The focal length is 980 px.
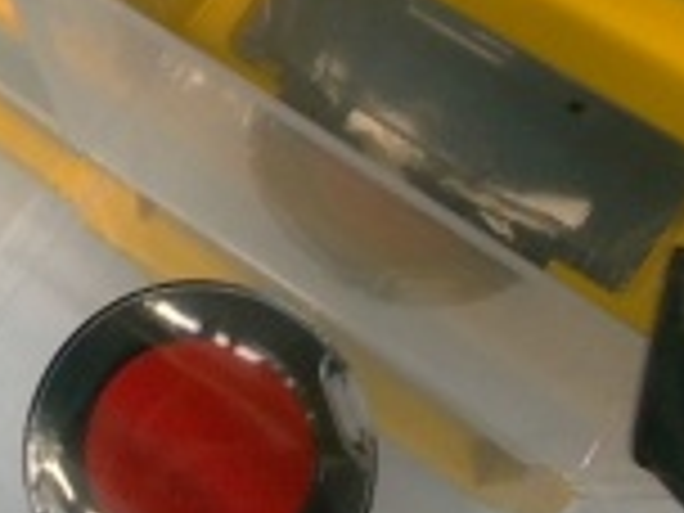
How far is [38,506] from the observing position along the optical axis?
16.6cm

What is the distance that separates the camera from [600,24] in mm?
104

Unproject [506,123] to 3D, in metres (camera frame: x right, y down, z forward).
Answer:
(0.031, -0.026, 0.203)

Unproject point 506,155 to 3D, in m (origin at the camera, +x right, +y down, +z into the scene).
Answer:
(0.031, -0.020, 0.203)

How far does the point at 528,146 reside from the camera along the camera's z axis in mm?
202

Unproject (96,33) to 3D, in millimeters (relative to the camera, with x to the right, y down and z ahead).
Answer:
(-33, -30, 129)

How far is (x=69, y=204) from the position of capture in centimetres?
30.4

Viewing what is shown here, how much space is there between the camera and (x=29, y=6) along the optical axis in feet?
0.42

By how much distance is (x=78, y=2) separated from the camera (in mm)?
123

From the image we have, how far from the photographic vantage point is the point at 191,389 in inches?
6.78

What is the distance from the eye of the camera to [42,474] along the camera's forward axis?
0.17m

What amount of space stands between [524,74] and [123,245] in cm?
14.6

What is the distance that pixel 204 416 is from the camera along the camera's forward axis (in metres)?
0.17
